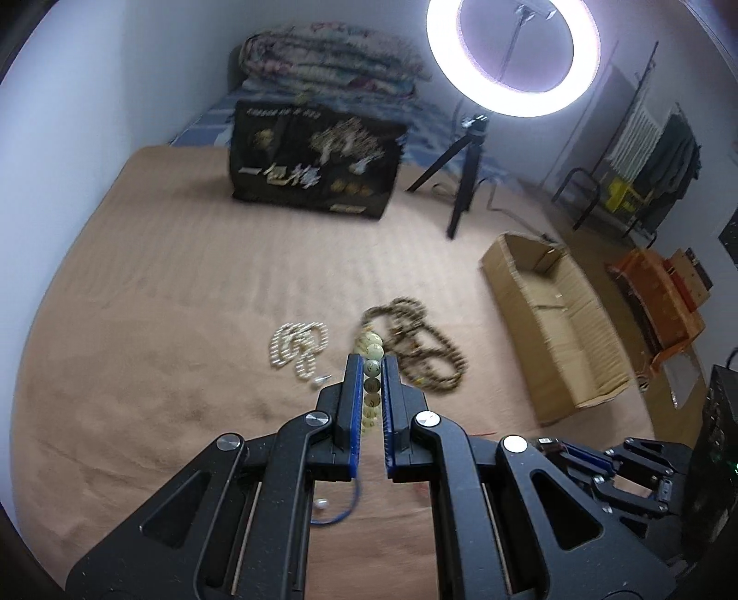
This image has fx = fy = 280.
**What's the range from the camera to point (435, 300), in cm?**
34 centimetres.

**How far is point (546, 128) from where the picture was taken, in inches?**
58 inches.

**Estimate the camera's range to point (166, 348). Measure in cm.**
22 centimetres.

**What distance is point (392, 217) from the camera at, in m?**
0.43 metres.

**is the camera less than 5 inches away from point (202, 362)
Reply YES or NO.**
NO.

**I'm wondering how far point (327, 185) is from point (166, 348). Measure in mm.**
285 millimetres.

